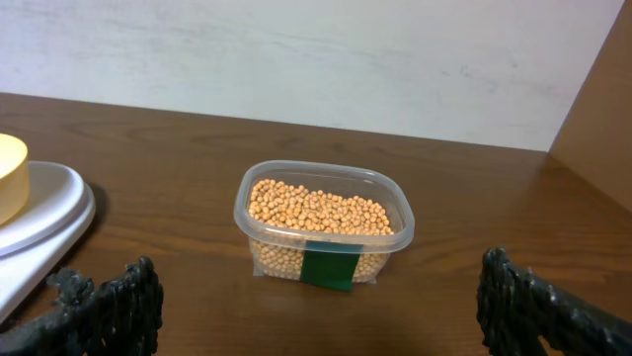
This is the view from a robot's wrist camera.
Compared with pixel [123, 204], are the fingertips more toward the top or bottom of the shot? bottom
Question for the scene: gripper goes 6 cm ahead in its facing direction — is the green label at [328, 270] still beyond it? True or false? true
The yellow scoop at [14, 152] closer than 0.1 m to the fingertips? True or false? false
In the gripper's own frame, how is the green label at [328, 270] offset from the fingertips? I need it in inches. 0.5 right, then 4.6 down, then 5.8 forward
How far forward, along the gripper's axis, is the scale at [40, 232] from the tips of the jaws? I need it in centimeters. 15.0
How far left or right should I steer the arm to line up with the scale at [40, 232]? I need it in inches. 9.1 left
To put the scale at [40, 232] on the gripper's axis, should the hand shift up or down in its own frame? down
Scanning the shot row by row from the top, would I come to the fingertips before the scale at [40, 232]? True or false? false
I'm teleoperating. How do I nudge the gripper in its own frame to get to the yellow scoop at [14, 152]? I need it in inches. 10.2 left, then 0.9 down, then 7.2 forward
